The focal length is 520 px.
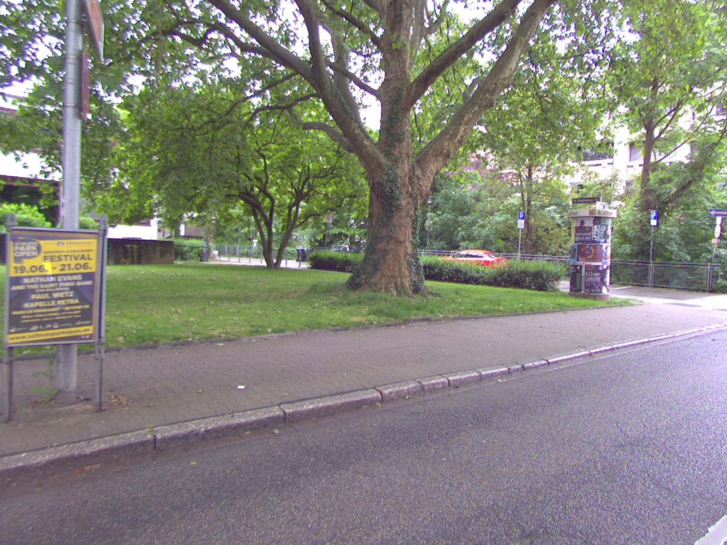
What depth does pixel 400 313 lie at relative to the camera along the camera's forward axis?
33.2 feet

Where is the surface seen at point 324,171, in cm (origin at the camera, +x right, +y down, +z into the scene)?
(-195, -485, 2601)

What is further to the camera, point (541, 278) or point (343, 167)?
point (343, 167)

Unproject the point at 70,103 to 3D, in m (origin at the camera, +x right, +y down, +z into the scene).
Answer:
(-2.56, -1.42, 4.61)

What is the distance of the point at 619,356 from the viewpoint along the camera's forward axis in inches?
324

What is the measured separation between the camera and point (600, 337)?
9331mm

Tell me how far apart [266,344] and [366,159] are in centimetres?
555

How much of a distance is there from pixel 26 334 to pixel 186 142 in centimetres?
1418

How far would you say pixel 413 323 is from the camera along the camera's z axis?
10.0 meters

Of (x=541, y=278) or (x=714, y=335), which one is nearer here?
(x=714, y=335)

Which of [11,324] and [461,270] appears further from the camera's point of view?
[461,270]

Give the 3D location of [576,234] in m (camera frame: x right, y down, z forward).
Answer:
(6.81, -1.16, 16.44)

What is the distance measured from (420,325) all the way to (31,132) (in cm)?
1168

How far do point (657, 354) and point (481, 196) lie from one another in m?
30.6

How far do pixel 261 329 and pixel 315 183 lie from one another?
23054mm

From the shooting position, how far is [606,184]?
34.6 m

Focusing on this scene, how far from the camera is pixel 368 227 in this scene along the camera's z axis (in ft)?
41.7

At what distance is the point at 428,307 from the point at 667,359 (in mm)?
4520

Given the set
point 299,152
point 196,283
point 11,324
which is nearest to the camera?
point 11,324

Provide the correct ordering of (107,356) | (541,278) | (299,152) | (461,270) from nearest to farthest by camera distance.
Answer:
(107,356), (541,278), (461,270), (299,152)

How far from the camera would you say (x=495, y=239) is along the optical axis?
3491cm

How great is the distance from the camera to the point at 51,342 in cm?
436

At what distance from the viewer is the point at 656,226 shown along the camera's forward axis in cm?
2428
